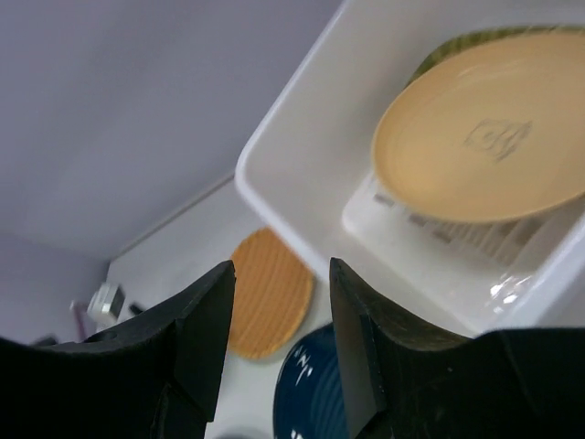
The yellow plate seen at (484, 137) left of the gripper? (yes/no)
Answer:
no
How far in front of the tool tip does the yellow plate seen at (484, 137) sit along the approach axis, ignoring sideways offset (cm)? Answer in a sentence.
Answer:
The approach depth from the fingertips to the yellow plate seen at (484, 137) is about 16.4 cm.
